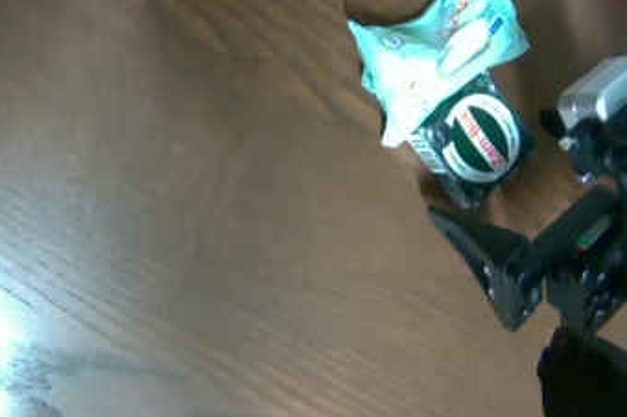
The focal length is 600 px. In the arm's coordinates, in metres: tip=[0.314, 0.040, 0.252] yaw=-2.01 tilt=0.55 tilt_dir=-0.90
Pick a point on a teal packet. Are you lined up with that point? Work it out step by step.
Teal packet: at (430, 54)
Going straight down, the gripper lands at: (126, 220)
Error right in the image ≈ 0.170 m
Error up in the image ≈ 0.099 m
Image right, in the arm's axes = (cos(yaw), sin(yaw)) = (cos(-2.01), sin(-2.01)) = (-0.425, -0.905)
Image up, in the arm's axes = (-sin(yaw), cos(yaw)) = (0.905, -0.425)
Move = error right · image right + error up · image up = 0.170 · (-0.425, -0.905) + 0.099 · (0.905, -0.425) = (0.017, -0.196) m
Target = tip + move = (0.314, 0.040) + (0.017, -0.196) = (0.331, -0.156) m
Length of the move = √(0.017² + (-0.196)²) = 0.197 m
Lined up (within 0.02 m)? 0.197 ≥ 0.02, so no
